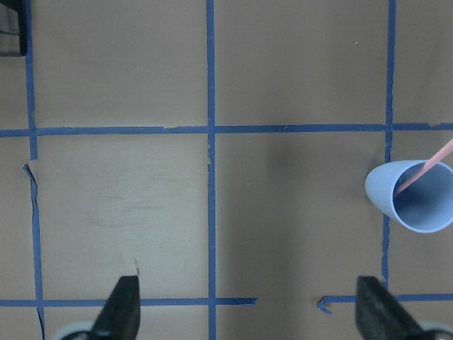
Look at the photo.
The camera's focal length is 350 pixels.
Q: Looking at the image, how far left or right of the fingertips is the pale-blue plastic cup in inches? A rough figure will do.
A: right 9 inches
Q: Could you estimate how far the pale-blue plastic cup is from the camera in inches? A rough figure will do.
A: roughly 17 inches
